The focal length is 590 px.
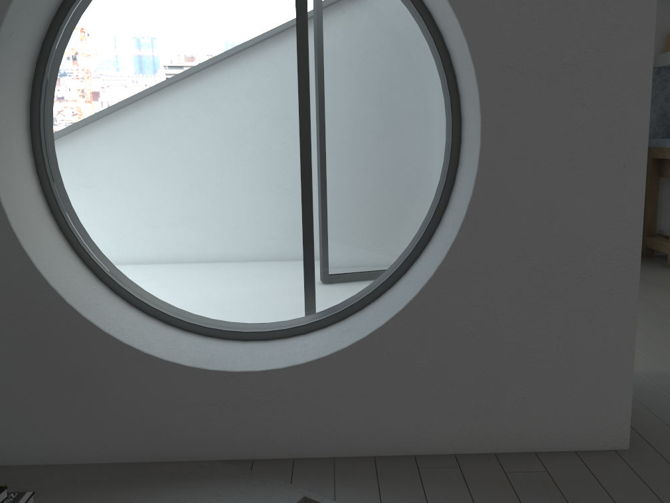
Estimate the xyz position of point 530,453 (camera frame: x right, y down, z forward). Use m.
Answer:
(0.64, 0.66, 1.93)

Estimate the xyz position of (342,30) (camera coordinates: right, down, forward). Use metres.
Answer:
(0.58, -17.54, 46.18)

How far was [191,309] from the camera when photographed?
20.4m

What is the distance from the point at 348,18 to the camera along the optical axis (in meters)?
45.9

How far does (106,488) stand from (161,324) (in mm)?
545

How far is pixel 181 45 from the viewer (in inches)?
1255

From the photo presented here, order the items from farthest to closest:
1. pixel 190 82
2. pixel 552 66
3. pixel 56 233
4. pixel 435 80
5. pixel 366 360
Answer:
pixel 435 80
pixel 190 82
pixel 56 233
pixel 366 360
pixel 552 66

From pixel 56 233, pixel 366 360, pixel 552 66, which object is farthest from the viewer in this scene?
pixel 56 233

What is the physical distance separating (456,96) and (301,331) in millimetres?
981

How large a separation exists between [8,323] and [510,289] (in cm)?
156

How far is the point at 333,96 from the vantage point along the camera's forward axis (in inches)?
1871

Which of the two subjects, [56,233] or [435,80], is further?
[435,80]

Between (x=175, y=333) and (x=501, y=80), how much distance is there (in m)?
1.36

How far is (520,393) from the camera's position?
74.9 inches

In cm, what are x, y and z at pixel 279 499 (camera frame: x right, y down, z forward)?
(-16, 71, 172)

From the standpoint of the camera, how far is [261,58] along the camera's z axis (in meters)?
21.2

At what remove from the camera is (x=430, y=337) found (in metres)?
1.86

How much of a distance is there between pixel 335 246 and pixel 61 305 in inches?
1853

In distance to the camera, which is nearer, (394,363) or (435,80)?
(394,363)

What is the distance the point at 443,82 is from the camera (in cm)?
1862

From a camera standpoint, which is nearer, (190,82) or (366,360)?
(366,360)

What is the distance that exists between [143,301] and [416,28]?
156 ft

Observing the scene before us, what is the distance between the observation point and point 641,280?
412 cm
